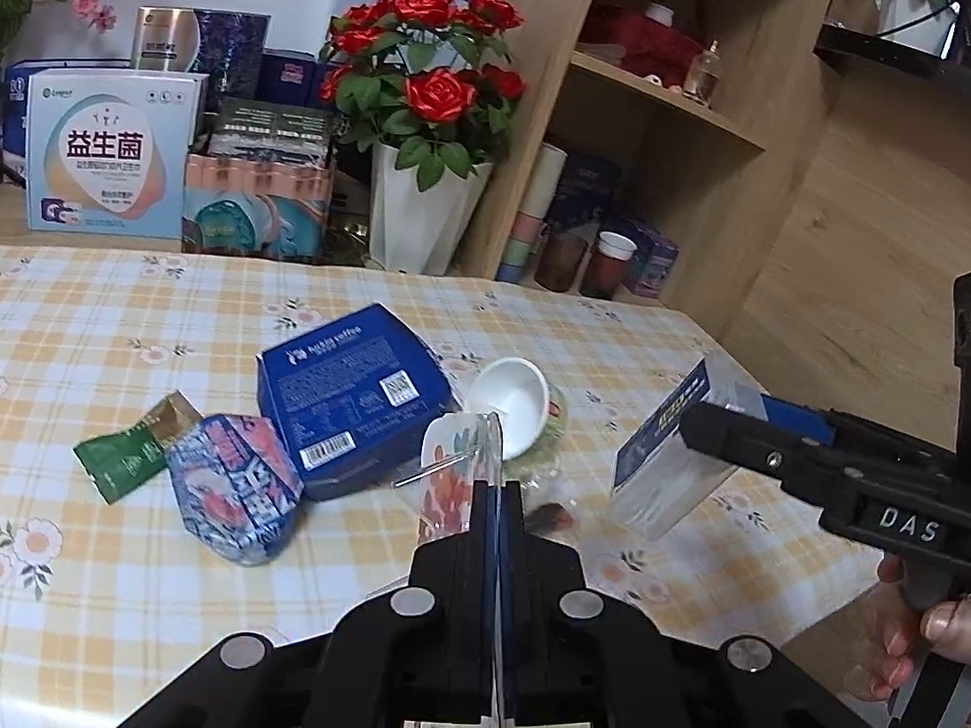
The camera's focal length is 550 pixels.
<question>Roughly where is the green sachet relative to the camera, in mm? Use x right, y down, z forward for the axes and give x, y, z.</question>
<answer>-268, 78, 321</answer>
